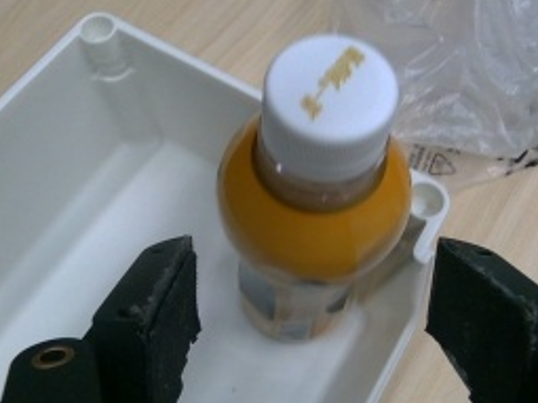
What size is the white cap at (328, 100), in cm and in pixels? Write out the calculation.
Real size ≈ 3.2 cm
Edges: (310, 177), (345, 36)
Size in pixels = √((345 - 310)² + (177 - 36)²) = 145 px
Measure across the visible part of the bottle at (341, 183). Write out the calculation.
Real size ≈ 5.3 cm
Edges: (218, 200), (408, 174)
Size in pixels = √((408 - 218)² + (200 - 174)²) = 192 px
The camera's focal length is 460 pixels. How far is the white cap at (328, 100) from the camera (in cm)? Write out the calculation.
Depth = focal length · real size / size in pixels = 460 · 3.2 / 145 = 10.2 cm
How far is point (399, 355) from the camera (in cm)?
21.8
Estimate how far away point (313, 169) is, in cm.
10.2
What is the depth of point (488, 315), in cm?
8.1
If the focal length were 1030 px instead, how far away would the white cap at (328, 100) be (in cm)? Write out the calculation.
Depth = focal length · real size / size in pixels = 1030 · 3.2 / 145 = 22.7 cm
